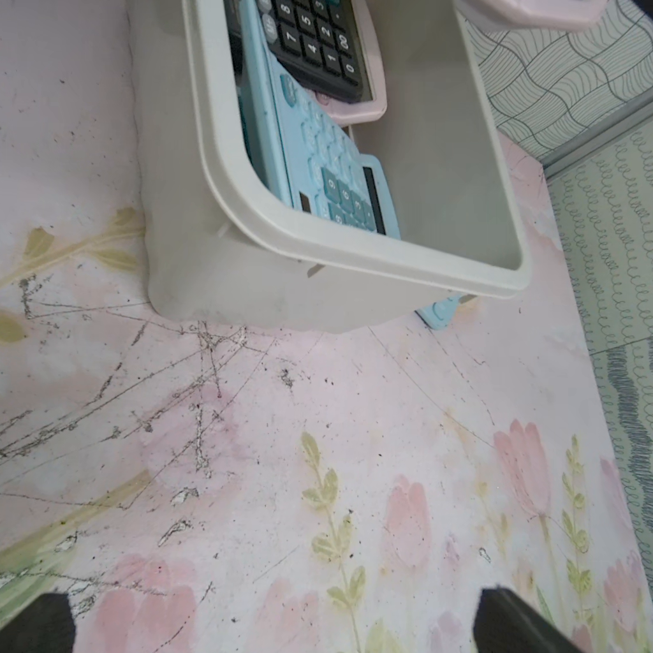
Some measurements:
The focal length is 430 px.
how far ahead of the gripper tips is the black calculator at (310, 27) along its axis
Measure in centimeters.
28.5 centimeters.
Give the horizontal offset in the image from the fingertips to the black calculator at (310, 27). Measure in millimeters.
24 millimeters to the right.
